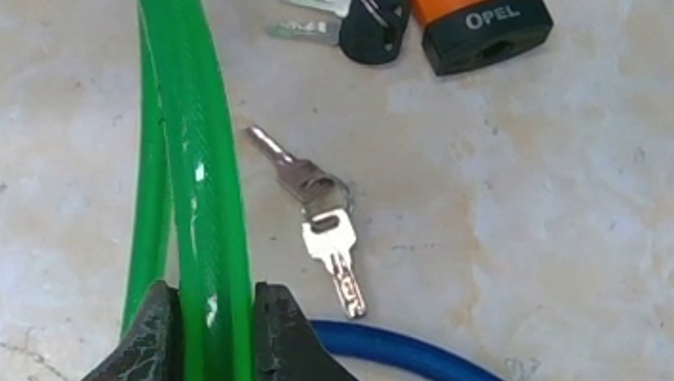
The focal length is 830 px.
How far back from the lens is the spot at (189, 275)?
Somewhere near 13.2 cm.
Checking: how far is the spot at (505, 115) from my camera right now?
32.6 cm from the camera.
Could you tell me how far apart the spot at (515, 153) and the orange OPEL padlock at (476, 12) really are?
Close to 5.5 cm.
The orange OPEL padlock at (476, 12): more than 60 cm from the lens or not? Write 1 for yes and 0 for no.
0
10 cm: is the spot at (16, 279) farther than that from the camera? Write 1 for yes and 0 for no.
1
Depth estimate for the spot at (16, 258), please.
Approximately 29.9 cm.
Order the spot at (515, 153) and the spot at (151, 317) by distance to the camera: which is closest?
The spot at (151, 317) is the nearer one.
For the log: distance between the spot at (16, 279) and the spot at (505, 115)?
approx 19.6 cm
